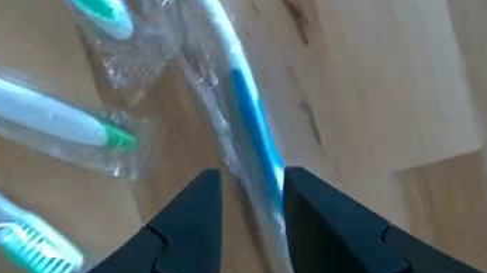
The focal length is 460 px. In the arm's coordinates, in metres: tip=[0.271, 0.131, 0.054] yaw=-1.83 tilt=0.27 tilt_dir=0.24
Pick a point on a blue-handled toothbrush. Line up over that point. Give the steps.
Blue-handled toothbrush: at (249, 110)
Where the gripper would land: (267, 139)
Gap right in the image ≈ -0.006 m
Gap up in the image ≈ 0.010 m
Image right, in the arm's axes = (cos(yaw), sin(yaw)) = (cos(-1.83), sin(-1.83)) = (-0.256, -0.967)
Image up, in the arm's axes = (-sin(yaw), cos(yaw)) = (0.967, -0.256)
Move = gap right * image right + gap up * image up = -0.006 * (-0.256, -0.967) + 0.010 * (0.967, -0.256) = (0.011, 0.003) m
New position = tip + move = (0.271, 0.131) + (0.011, 0.003) = (0.282, 0.134) m
Length of the move = sqrt(0.011^2 + 0.003^2) = 0.011 m
Already lined up (within 0.02 m)? 0.011 < 0.02, so yes
